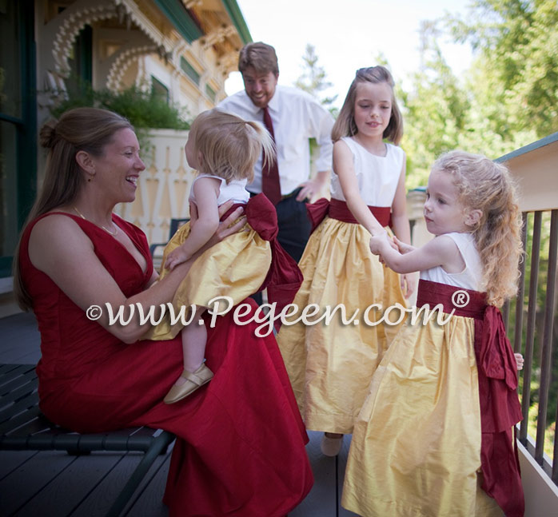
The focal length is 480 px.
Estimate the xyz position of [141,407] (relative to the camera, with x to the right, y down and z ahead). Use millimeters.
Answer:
(-411, 443, 1435)

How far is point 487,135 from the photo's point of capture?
12625 millimetres

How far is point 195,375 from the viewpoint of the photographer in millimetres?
1439

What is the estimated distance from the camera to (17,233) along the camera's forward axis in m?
4.05

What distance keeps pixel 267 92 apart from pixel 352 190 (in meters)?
1.01

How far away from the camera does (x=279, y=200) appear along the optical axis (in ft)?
9.31

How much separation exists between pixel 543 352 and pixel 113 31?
5.19 meters

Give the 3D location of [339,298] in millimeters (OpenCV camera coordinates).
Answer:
(253, 168, 2020)

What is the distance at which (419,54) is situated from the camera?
60.1 ft

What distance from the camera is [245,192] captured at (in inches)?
68.2

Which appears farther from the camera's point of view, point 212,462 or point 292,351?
point 292,351

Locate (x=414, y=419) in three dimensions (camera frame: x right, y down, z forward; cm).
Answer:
(42, 50, 148)

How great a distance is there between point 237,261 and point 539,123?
13.1m

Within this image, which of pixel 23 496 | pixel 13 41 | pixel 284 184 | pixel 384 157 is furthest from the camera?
pixel 13 41

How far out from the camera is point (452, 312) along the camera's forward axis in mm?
1544

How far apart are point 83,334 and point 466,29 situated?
16.9 m

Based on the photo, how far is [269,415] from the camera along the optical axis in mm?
1477

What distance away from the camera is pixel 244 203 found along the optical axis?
170 centimetres

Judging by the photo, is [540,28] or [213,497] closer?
[213,497]

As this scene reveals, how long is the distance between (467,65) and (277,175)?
15.8 m

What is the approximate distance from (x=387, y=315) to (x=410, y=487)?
0.69 meters

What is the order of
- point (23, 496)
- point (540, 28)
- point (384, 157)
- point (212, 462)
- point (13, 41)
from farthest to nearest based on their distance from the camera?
point (540, 28) → point (13, 41) → point (384, 157) → point (23, 496) → point (212, 462)

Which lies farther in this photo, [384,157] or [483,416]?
[384,157]
